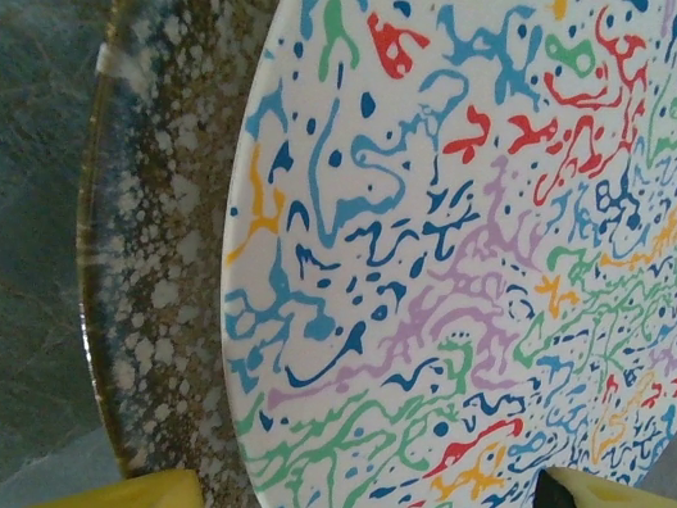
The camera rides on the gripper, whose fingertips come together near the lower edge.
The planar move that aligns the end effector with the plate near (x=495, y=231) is 3.4 centimeters to the right and 3.4 centimeters up.
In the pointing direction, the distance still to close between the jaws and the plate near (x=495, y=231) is 5.6 centimeters.
